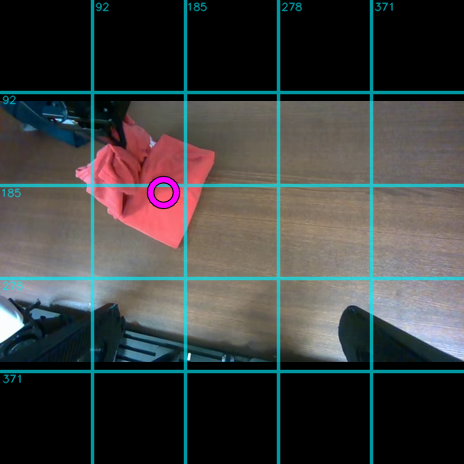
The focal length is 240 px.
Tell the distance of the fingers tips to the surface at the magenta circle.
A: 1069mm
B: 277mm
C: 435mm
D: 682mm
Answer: C
